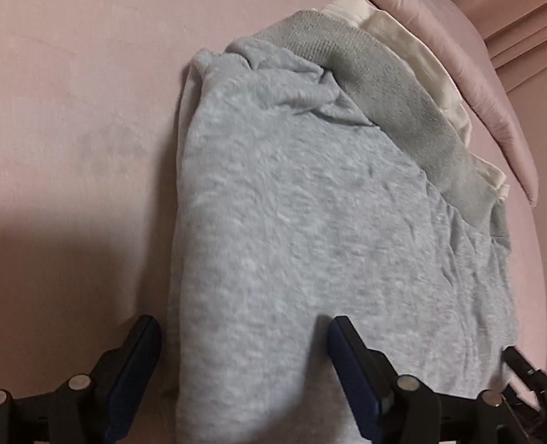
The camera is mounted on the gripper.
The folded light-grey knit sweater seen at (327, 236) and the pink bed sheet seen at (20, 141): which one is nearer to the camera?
the pink bed sheet

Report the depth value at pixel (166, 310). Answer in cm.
about 11.8 centimeters

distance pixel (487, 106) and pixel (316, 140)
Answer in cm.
about 67.0 centimeters

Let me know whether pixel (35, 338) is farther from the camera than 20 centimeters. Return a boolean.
false

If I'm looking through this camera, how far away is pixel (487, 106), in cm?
about 56.8 centimeters

